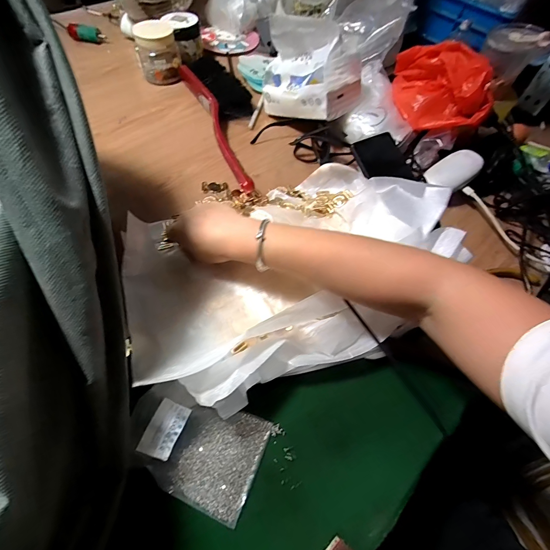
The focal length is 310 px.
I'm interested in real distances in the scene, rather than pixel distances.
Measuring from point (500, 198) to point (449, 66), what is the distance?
222 millimetres

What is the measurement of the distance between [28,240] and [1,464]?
130mm

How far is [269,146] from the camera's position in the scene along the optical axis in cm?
56.1

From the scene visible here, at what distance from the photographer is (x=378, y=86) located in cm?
54.7

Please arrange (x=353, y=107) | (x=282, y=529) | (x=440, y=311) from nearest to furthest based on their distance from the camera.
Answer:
(x=440, y=311) < (x=282, y=529) < (x=353, y=107)

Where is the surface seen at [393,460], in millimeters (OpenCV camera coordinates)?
(123, 193, 322)

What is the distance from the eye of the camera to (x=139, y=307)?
1.090 ft

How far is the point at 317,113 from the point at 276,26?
139 millimetres

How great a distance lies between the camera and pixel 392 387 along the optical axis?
351 mm

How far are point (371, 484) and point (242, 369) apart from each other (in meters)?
0.17

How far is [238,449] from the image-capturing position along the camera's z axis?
0.31 m

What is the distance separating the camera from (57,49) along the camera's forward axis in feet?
0.71

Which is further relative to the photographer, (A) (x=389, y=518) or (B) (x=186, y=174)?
(B) (x=186, y=174)

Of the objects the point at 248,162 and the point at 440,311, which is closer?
the point at 440,311

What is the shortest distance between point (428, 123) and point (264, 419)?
1.677 feet

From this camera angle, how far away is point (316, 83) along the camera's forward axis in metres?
0.48

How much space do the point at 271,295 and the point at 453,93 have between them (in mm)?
410

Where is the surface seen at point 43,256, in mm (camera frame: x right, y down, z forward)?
(-155, -13, 207)

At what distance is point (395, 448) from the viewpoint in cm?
32.7

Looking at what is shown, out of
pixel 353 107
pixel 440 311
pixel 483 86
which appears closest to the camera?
pixel 440 311

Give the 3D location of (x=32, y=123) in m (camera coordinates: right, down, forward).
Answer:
(-0.164, -0.103, 0.210)

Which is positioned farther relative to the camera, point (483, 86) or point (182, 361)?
point (483, 86)

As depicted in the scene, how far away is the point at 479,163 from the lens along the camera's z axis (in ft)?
1.56
